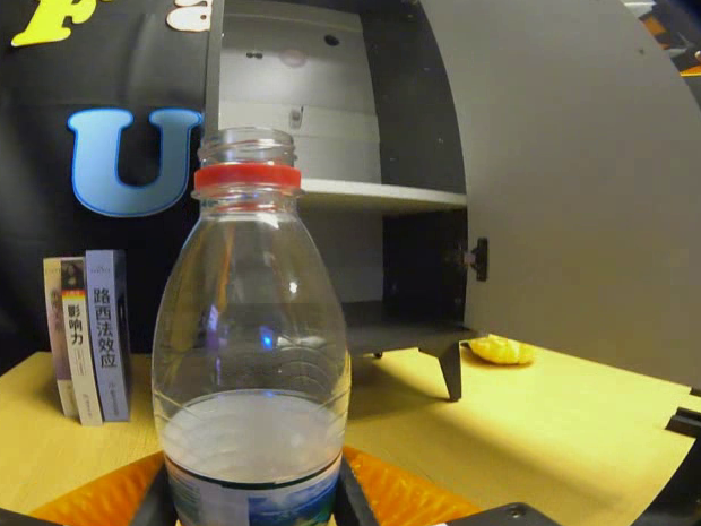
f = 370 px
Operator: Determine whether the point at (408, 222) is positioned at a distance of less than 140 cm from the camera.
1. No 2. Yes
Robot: 2. Yes
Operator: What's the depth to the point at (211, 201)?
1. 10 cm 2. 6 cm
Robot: 1. 10 cm
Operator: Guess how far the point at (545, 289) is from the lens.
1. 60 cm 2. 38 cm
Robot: 2. 38 cm
